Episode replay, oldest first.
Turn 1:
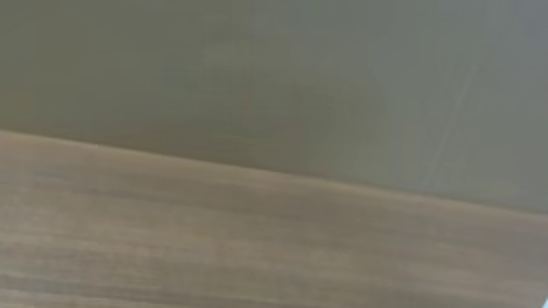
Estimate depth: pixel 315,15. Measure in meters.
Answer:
Roughly 0.59 m
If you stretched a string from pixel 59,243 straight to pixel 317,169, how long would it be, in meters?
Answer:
Roughly 0.29 m
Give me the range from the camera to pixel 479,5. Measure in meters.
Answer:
Roughly 0.61 m
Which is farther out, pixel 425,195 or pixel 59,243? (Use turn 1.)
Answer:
Pixel 425,195
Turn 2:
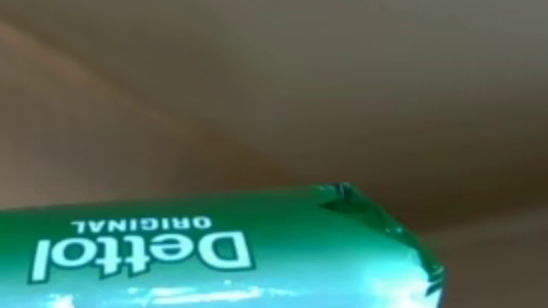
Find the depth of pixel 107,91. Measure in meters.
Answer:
Roughly 0.57 m
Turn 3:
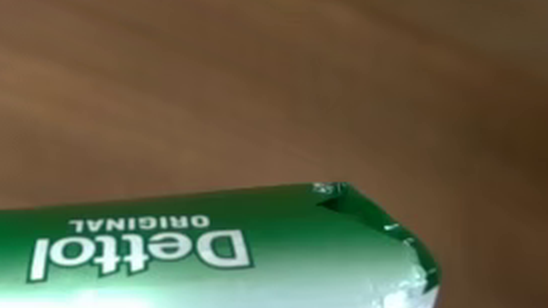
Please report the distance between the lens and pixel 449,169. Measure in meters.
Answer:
Roughly 0.55 m
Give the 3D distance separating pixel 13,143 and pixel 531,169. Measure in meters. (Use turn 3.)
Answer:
Roughly 0.43 m
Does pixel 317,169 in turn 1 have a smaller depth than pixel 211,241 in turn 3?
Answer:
No
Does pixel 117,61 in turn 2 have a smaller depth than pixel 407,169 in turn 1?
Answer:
Yes
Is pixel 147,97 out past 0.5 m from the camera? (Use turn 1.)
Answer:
Yes
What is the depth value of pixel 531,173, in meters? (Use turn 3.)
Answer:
Roughly 0.60 m
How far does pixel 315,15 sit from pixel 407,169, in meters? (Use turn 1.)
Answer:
Roughly 0.18 m
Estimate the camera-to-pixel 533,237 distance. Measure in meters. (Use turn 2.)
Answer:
Roughly 0.87 m
